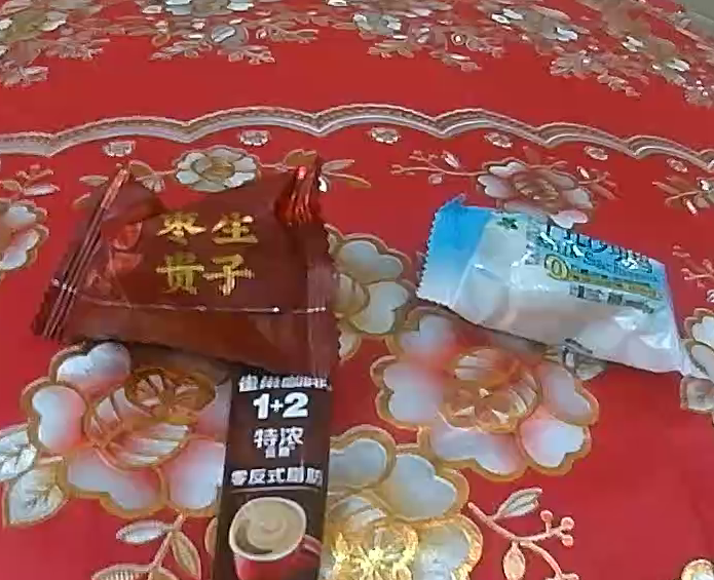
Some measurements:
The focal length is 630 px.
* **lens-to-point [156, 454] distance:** 13.7 cm.
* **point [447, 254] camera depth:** 17.5 cm.
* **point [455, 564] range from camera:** 13.1 cm.
